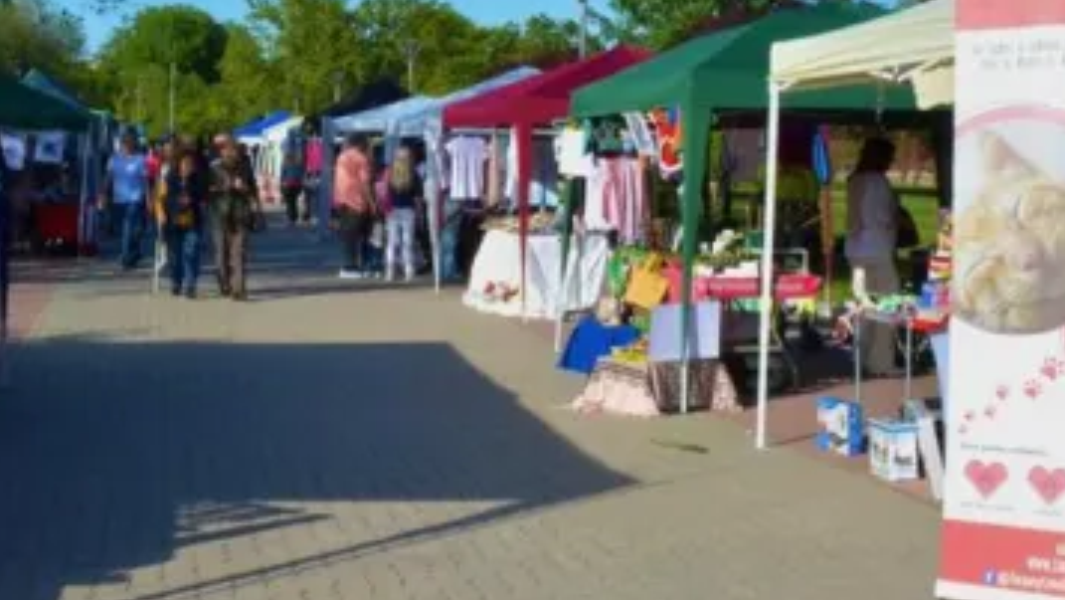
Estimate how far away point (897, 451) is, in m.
8.59
